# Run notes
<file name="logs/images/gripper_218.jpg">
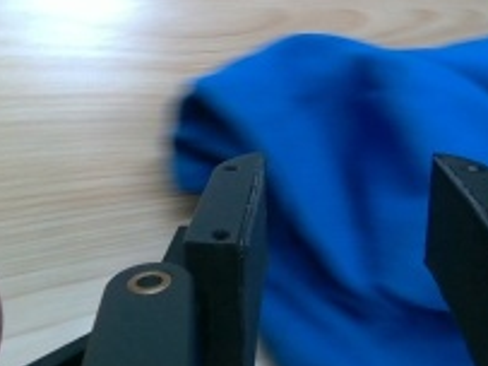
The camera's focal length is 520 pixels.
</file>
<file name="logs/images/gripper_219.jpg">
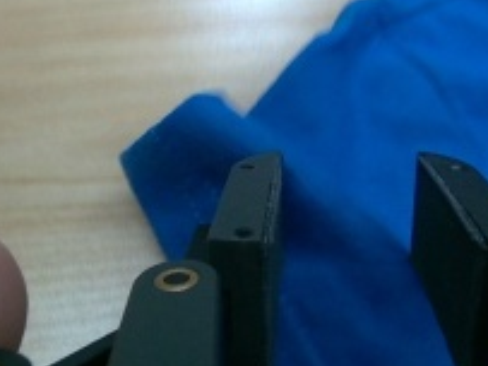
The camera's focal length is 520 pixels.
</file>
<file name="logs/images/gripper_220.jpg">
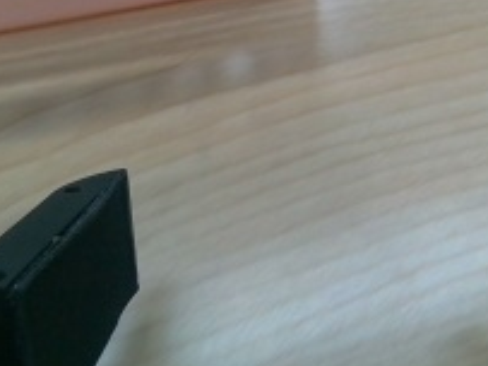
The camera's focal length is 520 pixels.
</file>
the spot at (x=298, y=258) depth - 121 mm.
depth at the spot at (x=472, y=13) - 163 mm.
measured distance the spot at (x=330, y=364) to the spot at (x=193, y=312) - 31 mm.
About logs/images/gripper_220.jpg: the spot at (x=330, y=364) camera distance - 108 mm.
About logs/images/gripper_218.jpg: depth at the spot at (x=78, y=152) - 153 mm.
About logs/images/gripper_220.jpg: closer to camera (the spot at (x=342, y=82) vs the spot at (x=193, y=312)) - The spot at (x=193, y=312).
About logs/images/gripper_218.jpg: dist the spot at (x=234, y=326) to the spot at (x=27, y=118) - 108 mm.
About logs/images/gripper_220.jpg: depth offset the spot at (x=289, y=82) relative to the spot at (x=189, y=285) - 31 mm.
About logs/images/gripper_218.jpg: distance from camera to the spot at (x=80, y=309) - 128 mm.
